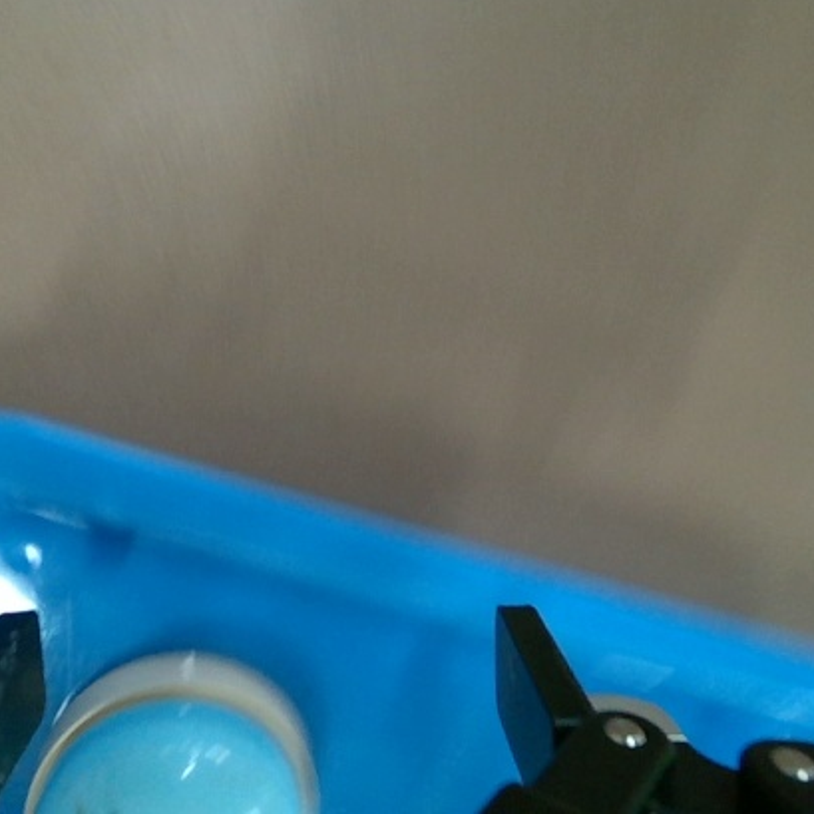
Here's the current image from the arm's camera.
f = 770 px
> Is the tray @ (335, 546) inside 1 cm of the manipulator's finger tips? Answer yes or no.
No
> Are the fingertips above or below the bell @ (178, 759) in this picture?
Above
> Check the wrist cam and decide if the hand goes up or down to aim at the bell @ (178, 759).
Down
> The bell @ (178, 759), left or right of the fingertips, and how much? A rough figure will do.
Left by 2 cm
